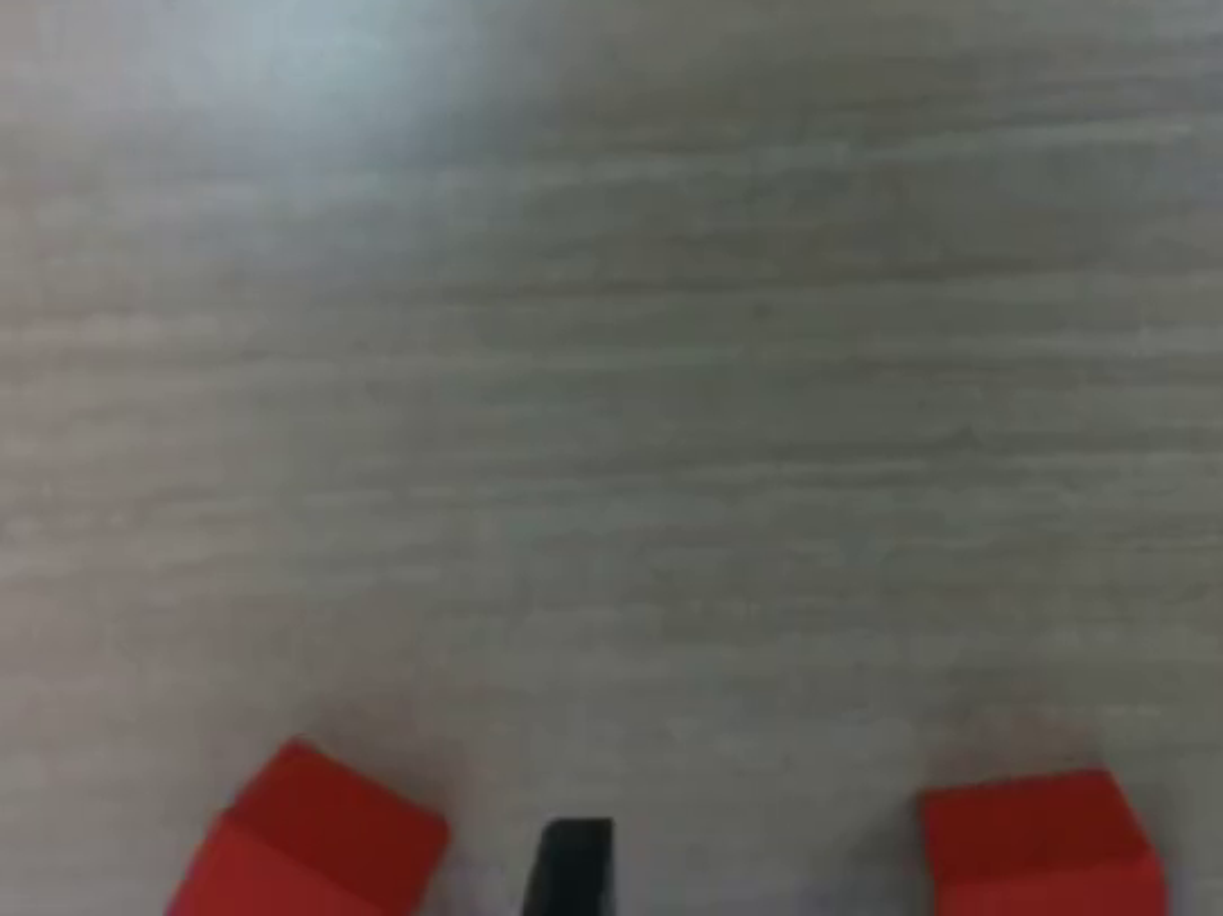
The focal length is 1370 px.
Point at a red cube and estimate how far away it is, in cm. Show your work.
Pixel: (1034, 847)
Endpoints: (926, 842), (1149, 842)
Span in pixels = 1149 - 926 = 223 px
Physical span ≈ 2.6 cm
Depth = focal length × physical span / span in pixels = 1370 × 2.6 / 223 = 16.0 cm
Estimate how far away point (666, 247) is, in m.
0.179
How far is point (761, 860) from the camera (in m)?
0.188
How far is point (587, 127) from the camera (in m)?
0.177
